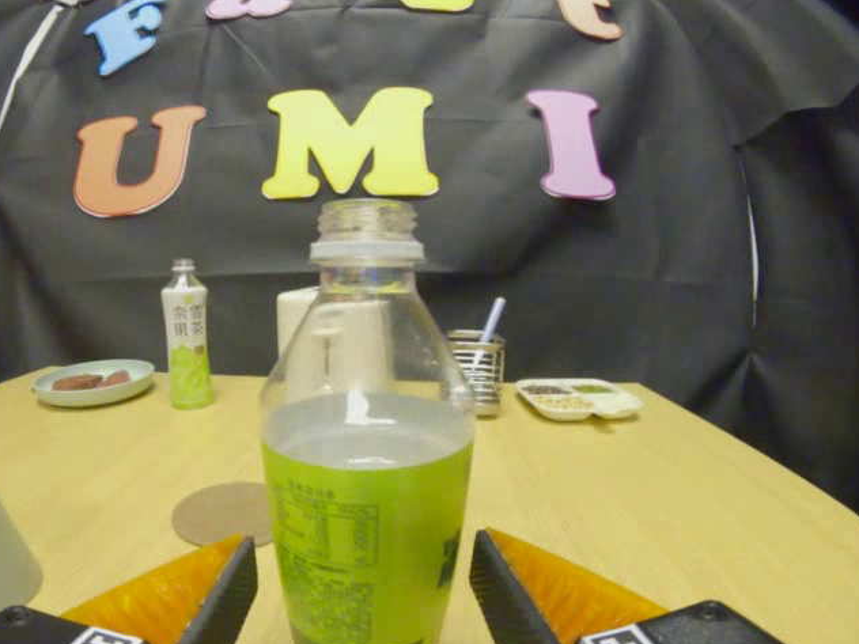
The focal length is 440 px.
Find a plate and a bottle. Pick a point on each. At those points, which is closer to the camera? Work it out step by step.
Plate: at (568, 400), depth: about 54.3 cm
Bottle: at (363, 400), depth: about 11.7 cm
Compare the depths: 11.7 < 54.3
Closer to the camera: bottle
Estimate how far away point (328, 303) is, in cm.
12.6
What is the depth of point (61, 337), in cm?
82.4
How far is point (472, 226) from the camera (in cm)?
74.0
